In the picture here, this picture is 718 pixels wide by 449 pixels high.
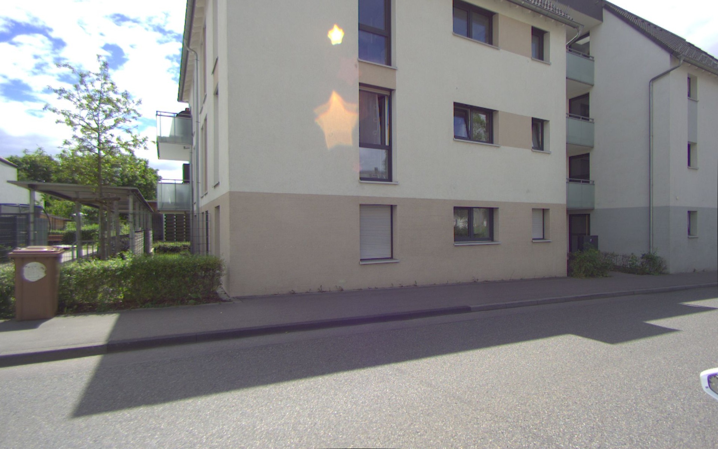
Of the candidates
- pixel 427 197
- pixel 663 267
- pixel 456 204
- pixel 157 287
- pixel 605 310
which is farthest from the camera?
pixel 663 267

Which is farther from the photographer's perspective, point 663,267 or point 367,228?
point 663,267

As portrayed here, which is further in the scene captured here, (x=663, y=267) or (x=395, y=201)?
(x=663, y=267)

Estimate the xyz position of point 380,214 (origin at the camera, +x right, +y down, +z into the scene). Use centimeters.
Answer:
(48, -30, 946)

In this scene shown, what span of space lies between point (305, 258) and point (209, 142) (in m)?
4.08

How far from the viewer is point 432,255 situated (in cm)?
1005

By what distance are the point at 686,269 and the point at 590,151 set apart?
6.26 meters

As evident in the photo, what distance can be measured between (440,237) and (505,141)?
3.81 m

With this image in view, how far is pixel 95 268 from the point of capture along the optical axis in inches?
248

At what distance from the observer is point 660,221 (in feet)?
50.1

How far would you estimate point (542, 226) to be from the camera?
1247cm

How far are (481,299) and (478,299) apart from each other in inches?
2.2

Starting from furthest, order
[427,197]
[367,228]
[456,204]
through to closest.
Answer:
[456,204]
[427,197]
[367,228]

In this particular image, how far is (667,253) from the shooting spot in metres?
15.2

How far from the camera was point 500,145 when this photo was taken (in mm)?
11241

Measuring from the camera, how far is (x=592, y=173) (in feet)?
57.8

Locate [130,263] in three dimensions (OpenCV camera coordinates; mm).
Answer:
(-4079, 610, 6487)

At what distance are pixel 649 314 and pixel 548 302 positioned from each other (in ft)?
5.77

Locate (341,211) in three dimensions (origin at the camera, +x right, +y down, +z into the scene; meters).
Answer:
(-0.48, -0.36, 8.70)

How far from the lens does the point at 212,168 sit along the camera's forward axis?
9615 millimetres

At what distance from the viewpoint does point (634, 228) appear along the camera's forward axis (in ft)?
52.8

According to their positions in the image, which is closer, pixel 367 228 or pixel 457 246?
pixel 367 228

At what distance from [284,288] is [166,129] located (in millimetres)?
11825
